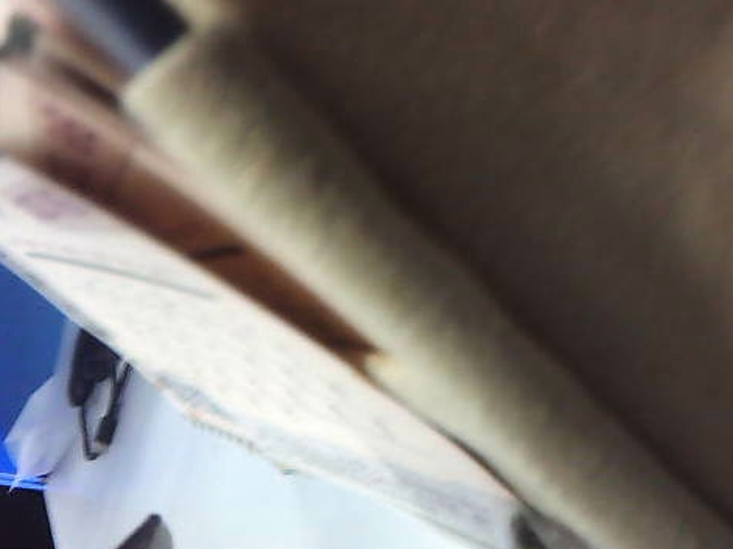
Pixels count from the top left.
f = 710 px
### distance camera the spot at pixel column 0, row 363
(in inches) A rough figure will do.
24

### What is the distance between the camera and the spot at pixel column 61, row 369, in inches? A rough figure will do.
22

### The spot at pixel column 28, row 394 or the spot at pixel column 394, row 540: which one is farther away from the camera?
spot at pixel column 28, row 394

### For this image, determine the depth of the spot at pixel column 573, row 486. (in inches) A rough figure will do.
3

